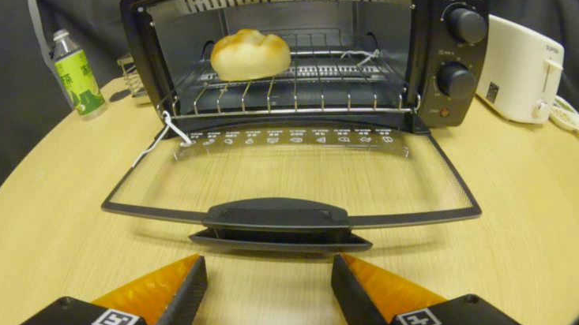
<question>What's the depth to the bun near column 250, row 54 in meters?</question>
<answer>0.213 metres.</answer>
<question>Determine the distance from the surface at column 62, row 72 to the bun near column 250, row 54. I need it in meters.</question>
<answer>0.365 metres.</answer>
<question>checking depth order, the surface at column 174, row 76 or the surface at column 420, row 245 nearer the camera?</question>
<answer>The surface at column 420, row 245.</answer>
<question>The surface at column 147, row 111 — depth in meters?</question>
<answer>0.366 metres.</answer>
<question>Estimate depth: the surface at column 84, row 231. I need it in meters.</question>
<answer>0.186 metres.</answer>
